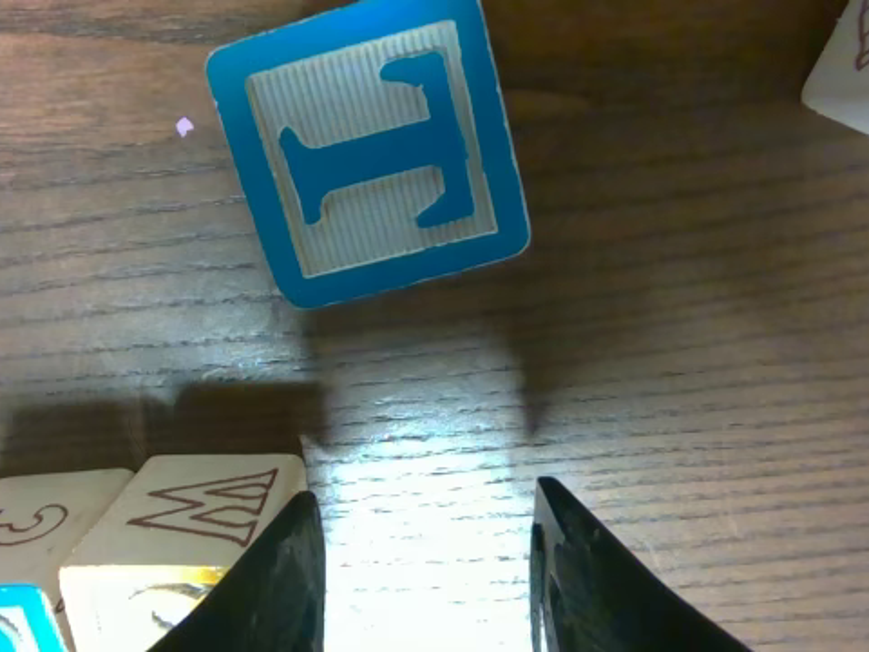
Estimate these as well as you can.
[request] Mirror the photo across its vertical centre line. From the block at pixel (359, 98), which way is the wooden cube at pixel (6, 542) now, left or right?
(1) left
(2) right
[reply] (2) right
[request] Would the lens need a shorter focus distance for the wooden cube at pixel (6, 542) than for the block at pixel (359, 98)?
(1) no
(2) yes
[reply] (1) no
[request] Supposing the image were spun a quarter turn twice, would the block at pixel (359, 98) lie to the right or left of the wooden cube at pixel (6, 542)?
(1) right
(2) left
[reply] (2) left
[request] If you convert top-origin pixel y to y-up coordinates using y' = height - y, which has the smaller y', the wooden cube at pixel (6, 542) or the block at pixel (359, 98)?
(1) the block
(2) the wooden cube
[reply] (2) the wooden cube
